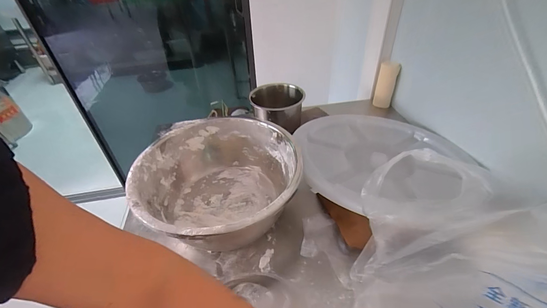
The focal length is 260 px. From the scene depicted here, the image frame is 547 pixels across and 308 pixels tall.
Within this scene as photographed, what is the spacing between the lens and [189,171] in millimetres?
636

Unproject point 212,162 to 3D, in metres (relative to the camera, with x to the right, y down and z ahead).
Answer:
(-0.155, 0.021, 0.663)

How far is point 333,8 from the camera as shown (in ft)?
3.634

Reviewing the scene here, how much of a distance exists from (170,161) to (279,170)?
25.2 centimetres

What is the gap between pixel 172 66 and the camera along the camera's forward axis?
2.643 metres

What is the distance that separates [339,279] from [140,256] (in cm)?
34.0

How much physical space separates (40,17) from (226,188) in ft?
3.456

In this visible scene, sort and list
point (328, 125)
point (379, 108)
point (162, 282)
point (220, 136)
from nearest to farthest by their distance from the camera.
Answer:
point (162, 282)
point (220, 136)
point (328, 125)
point (379, 108)

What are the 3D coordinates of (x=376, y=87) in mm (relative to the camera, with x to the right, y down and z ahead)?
(331, -214, 847)

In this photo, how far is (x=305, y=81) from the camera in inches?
62.19

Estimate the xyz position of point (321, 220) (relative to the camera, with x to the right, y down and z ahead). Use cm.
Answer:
(9.7, 13.5, 53.0)

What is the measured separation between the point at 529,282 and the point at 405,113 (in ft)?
2.135

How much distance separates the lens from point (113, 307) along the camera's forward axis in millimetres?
242

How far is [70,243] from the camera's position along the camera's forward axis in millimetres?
204

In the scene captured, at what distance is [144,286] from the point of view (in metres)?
0.254

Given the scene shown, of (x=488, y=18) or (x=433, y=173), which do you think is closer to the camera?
(x=433, y=173)

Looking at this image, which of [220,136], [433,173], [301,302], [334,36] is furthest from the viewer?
[334,36]

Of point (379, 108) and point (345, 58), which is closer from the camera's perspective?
point (379, 108)

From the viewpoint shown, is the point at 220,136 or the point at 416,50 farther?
the point at 416,50

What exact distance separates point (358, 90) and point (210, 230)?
1382 mm

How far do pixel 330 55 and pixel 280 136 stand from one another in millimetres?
989

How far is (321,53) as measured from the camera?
1.390 m

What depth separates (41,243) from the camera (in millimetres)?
180
